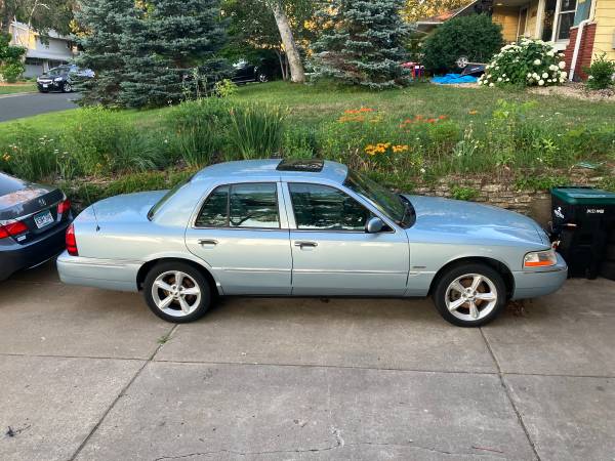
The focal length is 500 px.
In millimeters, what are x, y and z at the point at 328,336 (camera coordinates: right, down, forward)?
(182, 921, 4367)

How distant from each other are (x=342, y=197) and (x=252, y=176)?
84 centimetres

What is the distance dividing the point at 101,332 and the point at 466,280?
10.8ft

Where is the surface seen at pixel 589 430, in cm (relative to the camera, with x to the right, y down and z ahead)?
(178, 126, 317)

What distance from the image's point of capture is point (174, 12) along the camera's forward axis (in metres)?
14.6

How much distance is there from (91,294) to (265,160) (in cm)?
235

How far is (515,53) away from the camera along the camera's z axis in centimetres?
1362

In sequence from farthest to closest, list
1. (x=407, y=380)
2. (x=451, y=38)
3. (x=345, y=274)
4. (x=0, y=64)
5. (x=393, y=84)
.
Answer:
1. (x=0, y=64)
2. (x=451, y=38)
3. (x=393, y=84)
4. (x=345, y=274)
5. (x=407, y=380)

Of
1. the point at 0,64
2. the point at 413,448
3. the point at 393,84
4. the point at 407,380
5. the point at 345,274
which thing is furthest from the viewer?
the point at 0,64

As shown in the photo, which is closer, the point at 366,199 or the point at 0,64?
the point at 366,199

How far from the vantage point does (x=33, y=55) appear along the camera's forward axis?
51.3 meters

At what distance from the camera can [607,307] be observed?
16.0 ft

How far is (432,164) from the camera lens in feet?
22.6

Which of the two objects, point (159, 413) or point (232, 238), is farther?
point (232, 238)

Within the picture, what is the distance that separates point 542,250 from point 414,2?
3477 cm

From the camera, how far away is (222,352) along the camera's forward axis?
414 cm

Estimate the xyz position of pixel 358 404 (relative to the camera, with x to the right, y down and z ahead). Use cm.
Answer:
(35, 119, 344)

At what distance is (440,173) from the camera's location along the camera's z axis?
672 centimetres

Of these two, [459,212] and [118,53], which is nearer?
[459,212]

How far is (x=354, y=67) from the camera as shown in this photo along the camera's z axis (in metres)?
14.1

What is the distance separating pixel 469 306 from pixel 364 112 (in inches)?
169

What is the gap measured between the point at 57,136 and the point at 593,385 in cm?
794

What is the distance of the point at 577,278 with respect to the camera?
5.66 metres
